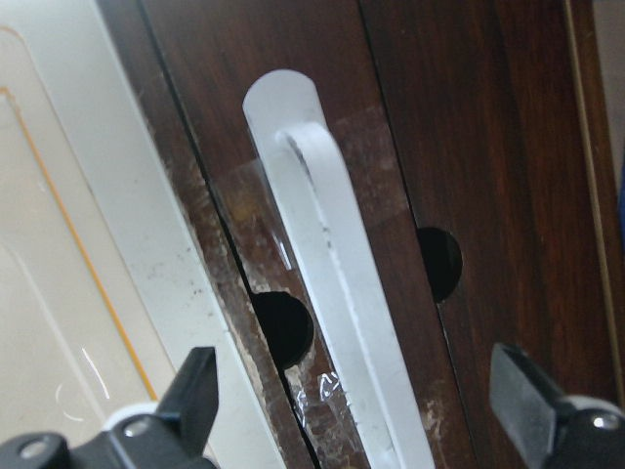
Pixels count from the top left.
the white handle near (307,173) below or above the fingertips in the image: above
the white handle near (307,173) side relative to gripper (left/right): left
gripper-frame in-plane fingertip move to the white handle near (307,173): left: 0.016 m / up: 0.059 m
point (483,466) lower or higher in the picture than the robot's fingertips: lower
